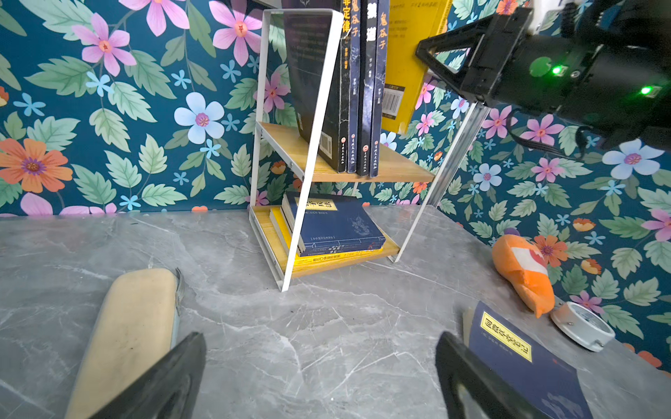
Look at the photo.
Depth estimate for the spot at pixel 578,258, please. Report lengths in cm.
approx. 63.5 cm
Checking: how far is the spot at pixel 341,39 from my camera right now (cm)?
approx. 23.2 cm
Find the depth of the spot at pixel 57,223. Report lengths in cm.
approx. 39.3 cm
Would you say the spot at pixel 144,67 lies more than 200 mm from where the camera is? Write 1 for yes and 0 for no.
1
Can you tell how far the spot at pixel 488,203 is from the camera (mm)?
approx. 810 mm
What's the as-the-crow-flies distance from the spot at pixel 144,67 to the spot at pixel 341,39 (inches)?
approx. 13.8 in
